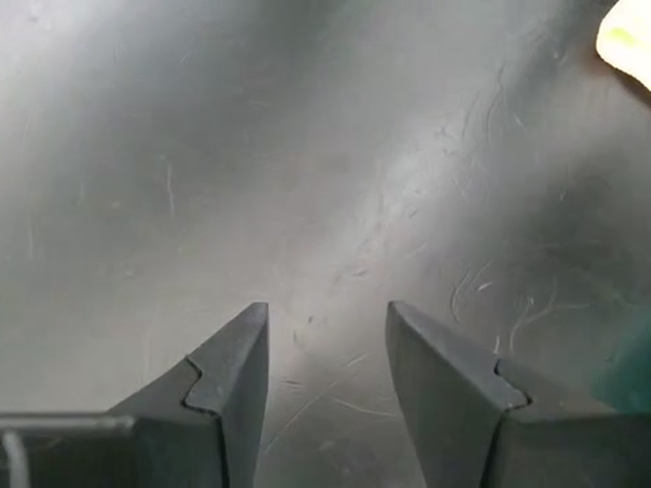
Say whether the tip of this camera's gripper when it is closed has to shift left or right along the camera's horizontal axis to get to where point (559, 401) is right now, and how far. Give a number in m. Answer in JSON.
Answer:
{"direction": "right", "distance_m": 0.031}

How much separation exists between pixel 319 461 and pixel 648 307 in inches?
7.77

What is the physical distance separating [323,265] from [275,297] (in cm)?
3.2

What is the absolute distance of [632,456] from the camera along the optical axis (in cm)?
4.2

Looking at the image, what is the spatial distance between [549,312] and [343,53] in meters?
0.208

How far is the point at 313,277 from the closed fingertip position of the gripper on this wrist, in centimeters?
13.5

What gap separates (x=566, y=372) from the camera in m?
0.236

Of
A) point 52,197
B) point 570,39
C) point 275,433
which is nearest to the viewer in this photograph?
point 275,433

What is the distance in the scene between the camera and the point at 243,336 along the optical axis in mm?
82

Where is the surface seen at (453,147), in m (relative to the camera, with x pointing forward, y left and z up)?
(0.282, -0.079, 0.061)

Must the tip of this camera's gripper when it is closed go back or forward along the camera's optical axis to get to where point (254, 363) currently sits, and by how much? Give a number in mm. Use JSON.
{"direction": "back", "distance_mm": 30}

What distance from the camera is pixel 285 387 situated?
0.727ft

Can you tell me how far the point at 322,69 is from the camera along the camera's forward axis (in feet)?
0.978

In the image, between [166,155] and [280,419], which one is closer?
[280,419]

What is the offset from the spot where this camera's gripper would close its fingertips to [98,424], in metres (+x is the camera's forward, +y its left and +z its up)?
(-0.077, 0.019, 0.006)

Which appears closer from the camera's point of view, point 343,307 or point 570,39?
point 343,307

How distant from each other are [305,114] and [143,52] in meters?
0.124

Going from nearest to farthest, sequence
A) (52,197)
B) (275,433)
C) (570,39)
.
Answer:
(275,433) → (52,197) → (570,39)

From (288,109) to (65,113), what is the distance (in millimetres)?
145

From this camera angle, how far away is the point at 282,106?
0.936ft

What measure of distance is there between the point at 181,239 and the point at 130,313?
4.9cm

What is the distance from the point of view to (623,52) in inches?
12.17

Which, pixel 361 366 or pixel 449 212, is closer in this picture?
pixel 361 366

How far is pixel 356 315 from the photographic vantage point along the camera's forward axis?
238 millimetres

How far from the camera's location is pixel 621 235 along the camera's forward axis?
268 mm

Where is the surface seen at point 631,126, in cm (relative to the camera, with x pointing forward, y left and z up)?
(29.7, -19.6, 7.5)

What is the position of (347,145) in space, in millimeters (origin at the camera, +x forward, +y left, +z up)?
(277, -13, 61)
